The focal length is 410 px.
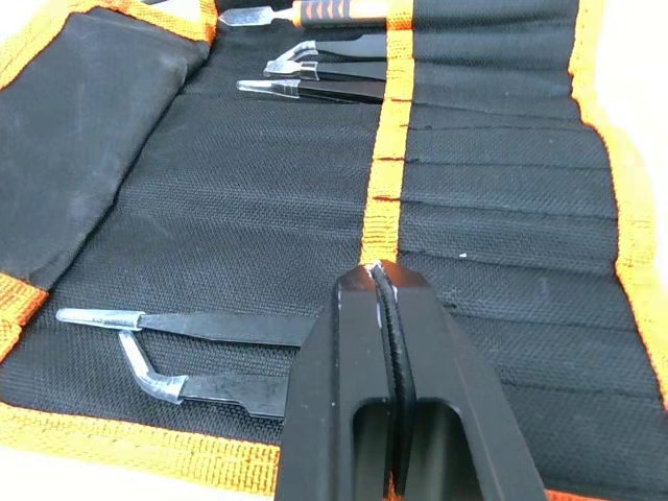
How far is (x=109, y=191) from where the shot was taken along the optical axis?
0.130 m

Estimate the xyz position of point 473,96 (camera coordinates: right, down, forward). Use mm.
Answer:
(48, -52, 144)

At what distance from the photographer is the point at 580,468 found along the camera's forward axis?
8.0 cm

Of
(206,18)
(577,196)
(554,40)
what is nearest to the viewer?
(577,196)

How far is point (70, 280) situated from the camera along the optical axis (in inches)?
4.52

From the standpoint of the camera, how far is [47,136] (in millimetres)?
135

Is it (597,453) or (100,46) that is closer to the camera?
(597,453)

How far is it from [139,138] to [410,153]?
9.3cm

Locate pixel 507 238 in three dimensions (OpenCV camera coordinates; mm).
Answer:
(45, -2, 109)

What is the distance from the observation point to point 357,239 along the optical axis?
116 millimetres

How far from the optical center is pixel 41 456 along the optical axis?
0.087 metres

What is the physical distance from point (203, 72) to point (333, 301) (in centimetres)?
13.5

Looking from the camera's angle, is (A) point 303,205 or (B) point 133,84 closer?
(A) point 303,205

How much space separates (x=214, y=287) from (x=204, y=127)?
67 mm

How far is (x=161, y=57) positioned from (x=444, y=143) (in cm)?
11.3

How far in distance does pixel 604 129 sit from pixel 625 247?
46 millimetres

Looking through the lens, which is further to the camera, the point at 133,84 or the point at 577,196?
the point at 133,84

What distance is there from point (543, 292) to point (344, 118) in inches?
3.36

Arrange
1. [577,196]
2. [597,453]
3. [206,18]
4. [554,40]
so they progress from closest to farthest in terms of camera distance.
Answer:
[597,453] → [577,196] → [554,40] → [206,18]

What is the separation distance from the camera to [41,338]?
0.105 m

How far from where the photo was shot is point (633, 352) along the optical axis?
0.300ft

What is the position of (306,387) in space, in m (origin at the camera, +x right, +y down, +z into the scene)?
(-0.004, 0.021, 0.062)

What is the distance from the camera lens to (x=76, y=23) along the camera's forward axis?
15.5 centimetres
